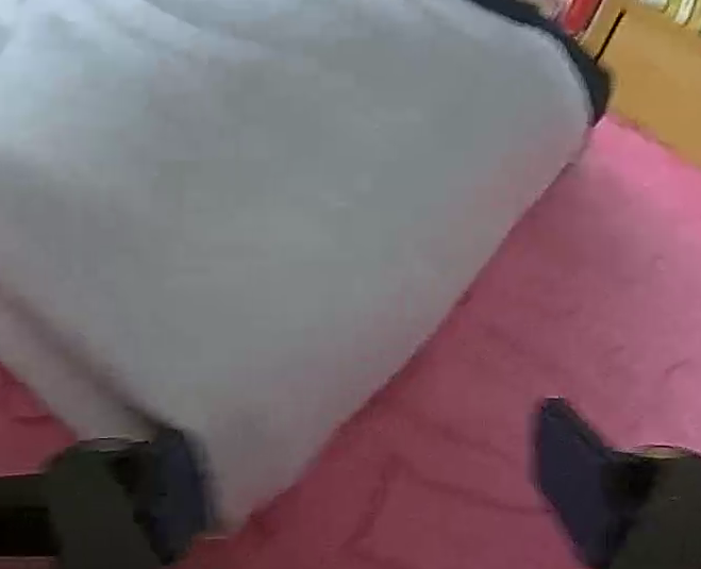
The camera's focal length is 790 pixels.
Operator: Could you estimate how far the surface at (112,417) is from the camera?
[A] 67 mm
[B] 141 mm
[C] 297 mm
[D] 32 mm
Robot: [B] 141 mm
Operator: Is the surface at (115,294) or is the surface at (472,428) the farther one from the camera?
[A] the surface at (115,294)
[B] the surface at (472,428)
Robot: [B] the surface at (472,428)
Operator: The surface at (674,99): less than 1100 mm from camera?
[A] No
[B] Yes
Robot: [B] Yes
Operator: i need the depth for the surface at (255,533)
[A] 32 mm
[B] 69 mm
[C] 329 mm
[D] 151 mm
Robot: [D] 151 mm
Operator: nearer the camera? the surface at (197,145) or the surface at (605,256)
[A] the surface at (605,256)
[B] the surface at (197,145)
Robot: [B] the surface at (197,145)
Operator: If you stretched a string from the surface at (255,533) straight to the surface at (197,145), how long would it be?
[A] 100 mm
[B] 162 mm
[C] 429 mm
[D] 264 mm
Robot: [A] 100 mm
